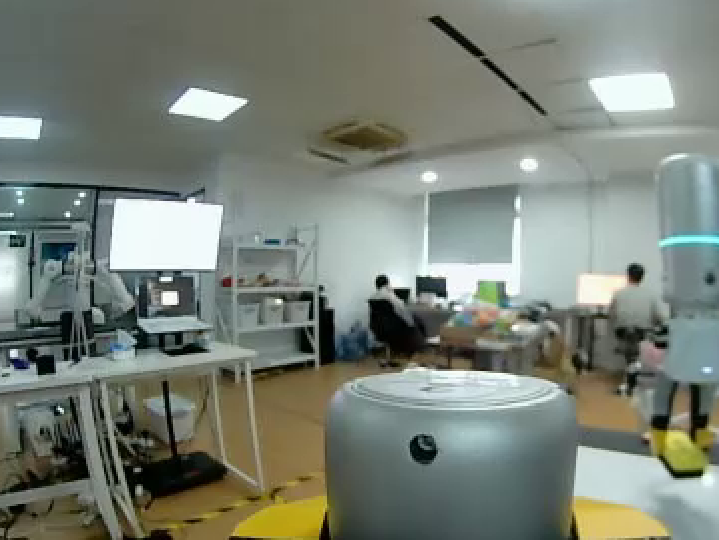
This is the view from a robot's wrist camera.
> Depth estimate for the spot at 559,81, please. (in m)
Depth: 2.77 metres.
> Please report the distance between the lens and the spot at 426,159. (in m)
It's 4.73 metres away.
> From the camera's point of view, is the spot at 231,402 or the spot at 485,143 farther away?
Looks like the spot at 485,143.
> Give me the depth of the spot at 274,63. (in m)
Approximately 2.84 metres.
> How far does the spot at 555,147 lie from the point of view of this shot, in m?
About 3.92 metres from the camera.
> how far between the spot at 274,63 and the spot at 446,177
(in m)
About 3.04 metres apart.
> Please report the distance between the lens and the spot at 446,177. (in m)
It's about 5.29 metres away.
